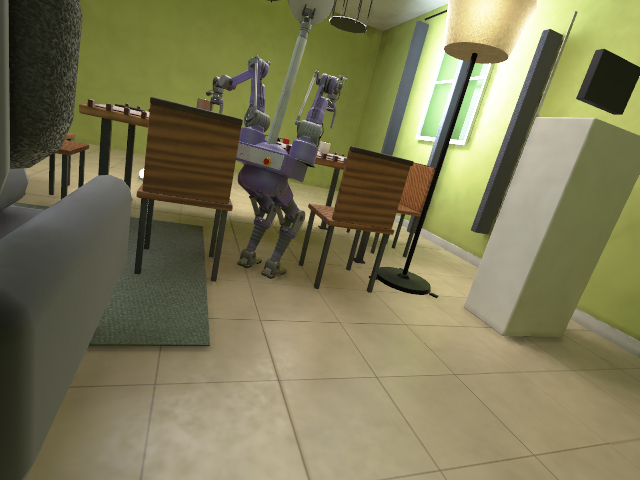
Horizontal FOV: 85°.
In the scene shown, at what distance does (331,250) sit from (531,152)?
161.5 cm

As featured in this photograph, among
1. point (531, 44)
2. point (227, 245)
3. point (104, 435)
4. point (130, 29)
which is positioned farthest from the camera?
point (130, 29)

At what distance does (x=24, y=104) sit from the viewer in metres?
0.50

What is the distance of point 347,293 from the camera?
2207mm

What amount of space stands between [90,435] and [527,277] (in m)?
2.14

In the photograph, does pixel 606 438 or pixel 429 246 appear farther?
pixel 429 246

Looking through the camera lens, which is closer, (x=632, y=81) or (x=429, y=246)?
(x=632, y=81)

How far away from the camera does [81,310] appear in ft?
2.36

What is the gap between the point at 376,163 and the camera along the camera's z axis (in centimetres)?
198.8

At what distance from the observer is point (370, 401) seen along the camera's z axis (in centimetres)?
129.6

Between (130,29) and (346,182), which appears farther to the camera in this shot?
(130,29)

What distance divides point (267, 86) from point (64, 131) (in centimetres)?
600.1

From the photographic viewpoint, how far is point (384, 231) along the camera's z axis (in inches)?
84.82

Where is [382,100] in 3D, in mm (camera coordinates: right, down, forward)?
(1087, -2425, 6052)

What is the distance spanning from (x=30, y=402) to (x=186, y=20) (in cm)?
625.9

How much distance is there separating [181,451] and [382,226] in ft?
5.13

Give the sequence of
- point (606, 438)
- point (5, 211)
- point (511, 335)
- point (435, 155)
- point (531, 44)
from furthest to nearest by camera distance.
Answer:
point (435, 155) → point (531, 44) → point (511, 335) → point (606, 438) → point (5, 211)

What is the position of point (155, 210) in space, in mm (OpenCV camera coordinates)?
(-1390, -249, 2942)

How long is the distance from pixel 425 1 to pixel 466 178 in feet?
8.89

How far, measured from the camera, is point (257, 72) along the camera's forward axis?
203.6 cm

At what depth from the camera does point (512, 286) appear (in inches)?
82.80

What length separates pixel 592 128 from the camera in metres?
1.80

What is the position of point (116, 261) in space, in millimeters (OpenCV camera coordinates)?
(-621, 66, 1062)
